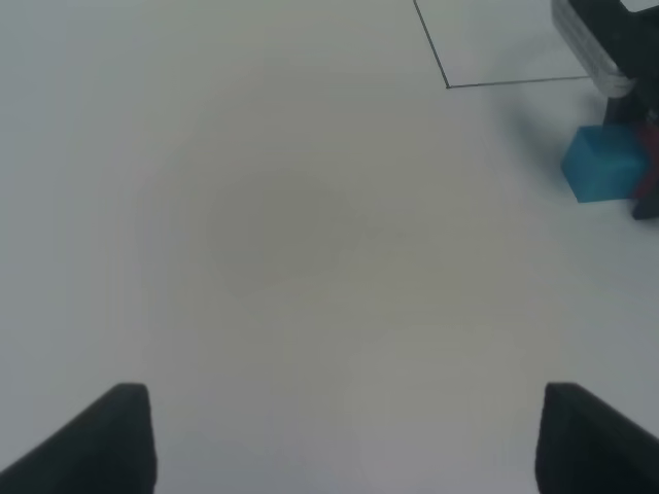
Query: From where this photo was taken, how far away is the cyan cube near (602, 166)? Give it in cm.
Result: 43.6 centimeters.
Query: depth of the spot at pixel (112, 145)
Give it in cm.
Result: Somewhere near 46.8 centimeters.
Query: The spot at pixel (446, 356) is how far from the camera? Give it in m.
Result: 0.375 meters from the camera.
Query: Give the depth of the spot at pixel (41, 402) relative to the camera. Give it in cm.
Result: Its depth is about 34.3 centimeters.
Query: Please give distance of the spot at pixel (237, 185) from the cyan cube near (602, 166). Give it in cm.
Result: ~25.7 centimeters
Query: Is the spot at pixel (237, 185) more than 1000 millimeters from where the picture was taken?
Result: no
